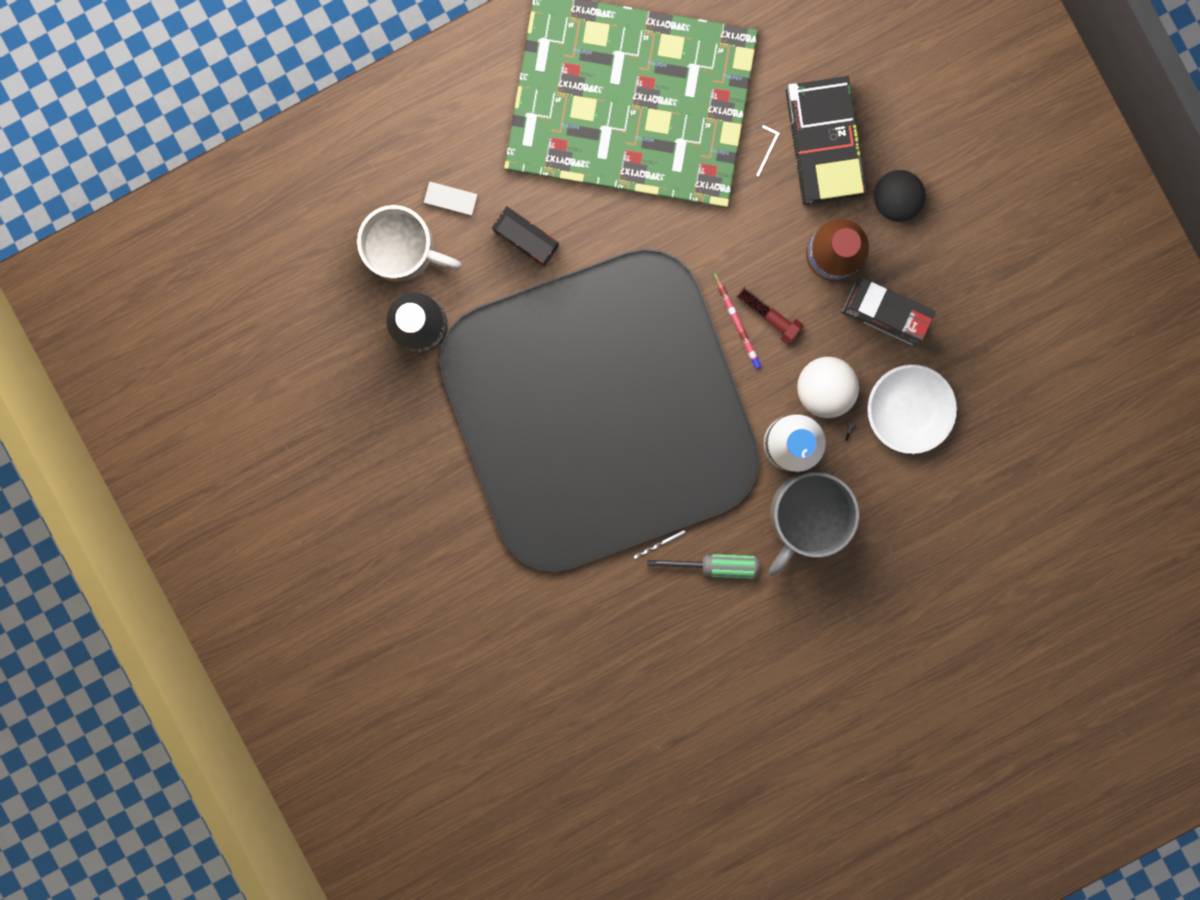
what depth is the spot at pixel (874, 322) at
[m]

4.22

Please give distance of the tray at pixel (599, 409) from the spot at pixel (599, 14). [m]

0.43

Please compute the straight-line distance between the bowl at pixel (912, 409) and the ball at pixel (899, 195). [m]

0.24

